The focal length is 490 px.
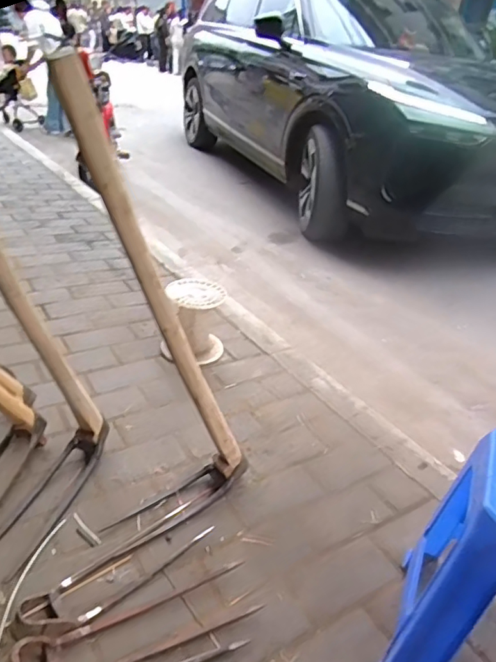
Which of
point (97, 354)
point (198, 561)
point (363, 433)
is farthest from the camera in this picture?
point (97, 354)

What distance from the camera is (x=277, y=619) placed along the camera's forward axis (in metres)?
0.98

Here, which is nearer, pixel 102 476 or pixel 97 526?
pixel 97 526

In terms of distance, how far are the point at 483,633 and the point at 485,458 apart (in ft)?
1.51

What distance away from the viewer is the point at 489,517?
693 mm

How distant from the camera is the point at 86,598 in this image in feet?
3.23

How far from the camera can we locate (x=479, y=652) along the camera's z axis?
974mm

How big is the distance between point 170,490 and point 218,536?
0.17 m

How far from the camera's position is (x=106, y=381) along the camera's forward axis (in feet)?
5.37

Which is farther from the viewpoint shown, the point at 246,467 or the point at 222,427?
the point at 246,467

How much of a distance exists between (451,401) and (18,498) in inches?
66.92

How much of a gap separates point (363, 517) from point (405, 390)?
0.94 metres

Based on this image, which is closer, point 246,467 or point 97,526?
point 97,526

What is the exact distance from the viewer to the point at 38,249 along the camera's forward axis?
262.1cm

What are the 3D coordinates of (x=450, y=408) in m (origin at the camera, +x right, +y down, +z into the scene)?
(0.841, 0.324, 2.057)

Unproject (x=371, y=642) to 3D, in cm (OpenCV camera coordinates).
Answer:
(24.4, 61.5, 97.7)

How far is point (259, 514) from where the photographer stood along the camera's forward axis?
1.20 metres

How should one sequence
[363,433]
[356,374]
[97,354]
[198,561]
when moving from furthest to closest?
[356,374], [97,354], [363,433], [198,561]

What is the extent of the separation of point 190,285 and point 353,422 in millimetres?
737

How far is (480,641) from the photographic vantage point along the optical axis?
0.99 meters

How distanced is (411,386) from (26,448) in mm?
1527

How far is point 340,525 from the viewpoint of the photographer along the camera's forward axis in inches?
46.68

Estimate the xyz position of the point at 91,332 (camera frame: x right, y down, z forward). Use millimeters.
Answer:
(-593, 6, 1878)
